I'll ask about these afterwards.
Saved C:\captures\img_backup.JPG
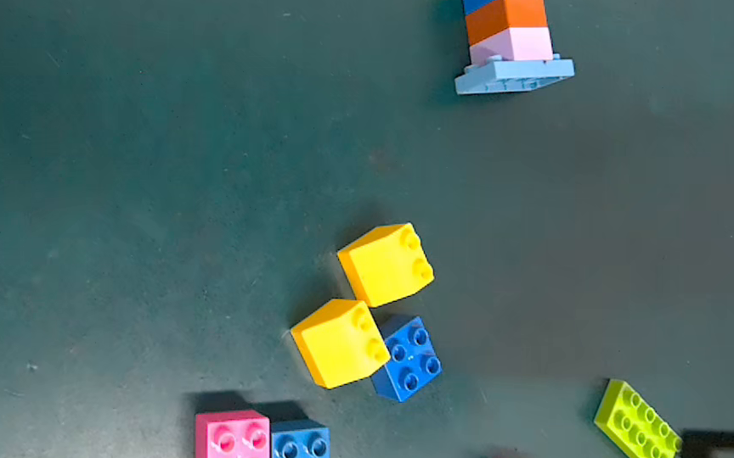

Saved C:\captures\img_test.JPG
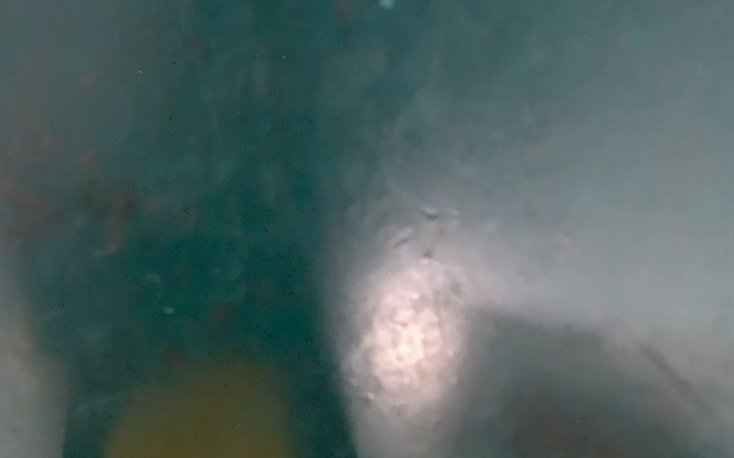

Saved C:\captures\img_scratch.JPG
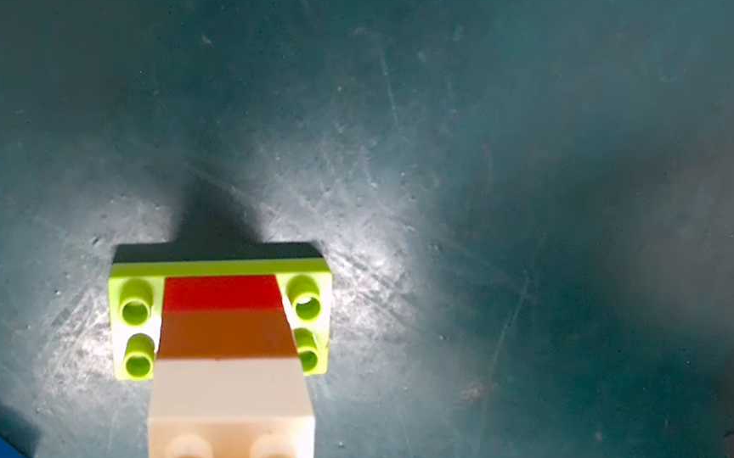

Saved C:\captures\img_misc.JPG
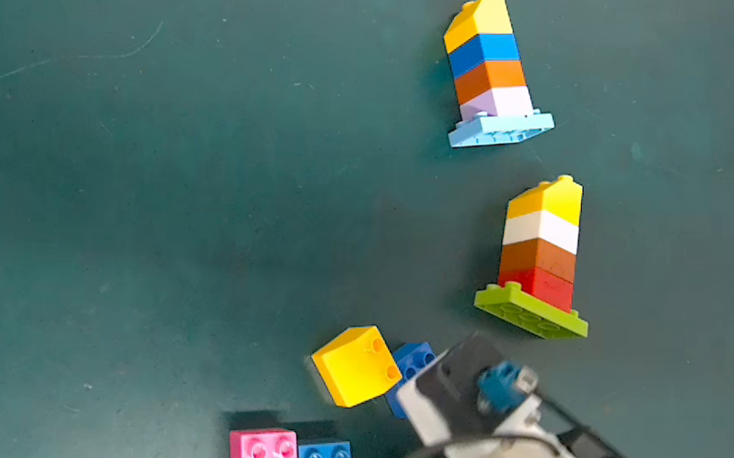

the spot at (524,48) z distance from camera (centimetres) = 48
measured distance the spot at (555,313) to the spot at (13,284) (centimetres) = 32
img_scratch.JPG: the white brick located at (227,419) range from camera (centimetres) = 9
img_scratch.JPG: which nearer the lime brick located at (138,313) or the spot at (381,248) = lime brick located at (138,313)
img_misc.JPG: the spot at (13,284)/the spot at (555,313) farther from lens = spot at (555,313)
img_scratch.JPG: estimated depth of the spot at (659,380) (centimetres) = 21
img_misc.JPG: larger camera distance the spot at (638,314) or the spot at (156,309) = spot at (638,314)
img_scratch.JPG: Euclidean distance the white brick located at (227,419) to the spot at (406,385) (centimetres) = 10
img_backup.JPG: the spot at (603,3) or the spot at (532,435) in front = spot at (532,435)
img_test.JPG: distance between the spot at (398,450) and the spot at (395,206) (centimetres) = 4
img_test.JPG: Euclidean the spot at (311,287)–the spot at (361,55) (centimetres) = 3
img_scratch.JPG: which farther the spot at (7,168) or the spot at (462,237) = spot at (462,237)
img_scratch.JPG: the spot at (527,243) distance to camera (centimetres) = 18
